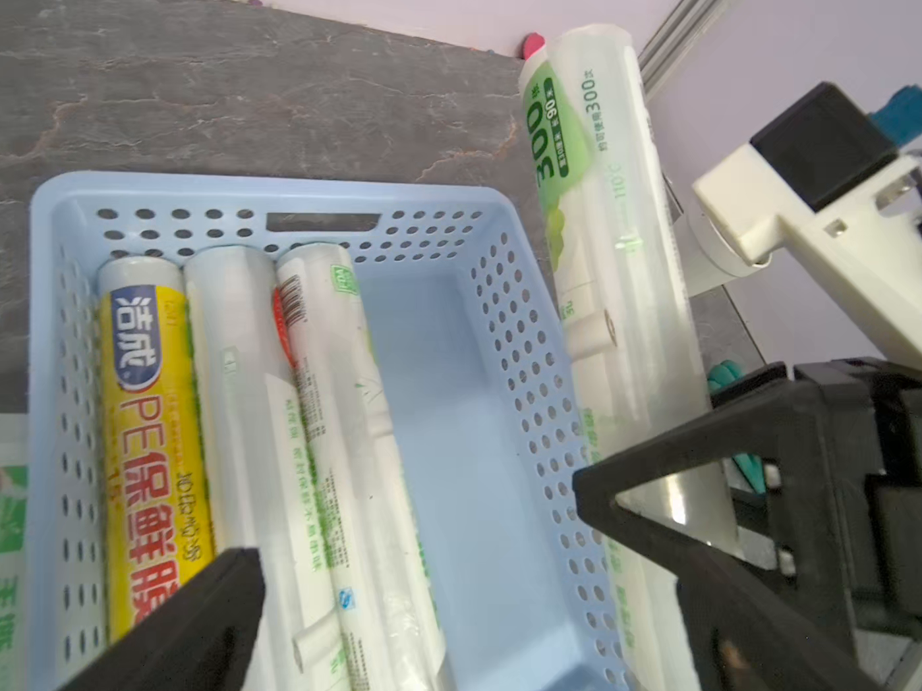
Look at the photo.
1. Looking at the gripper, is the roll near column 265, row 513 off to its left or its right?
left
2. Please estimate how far the light-blue basket near column 463, row 321 lies ahead of the gripper tips along its pointing axis.
approx. 257 millimeters
3. please estimate depth for the roll near column 265, row 513
approx. 208 millimeters
4. Follow the gripper's pointing line: does it get within 40 millimeters of the light-blue basket near column 463, row 321?
no
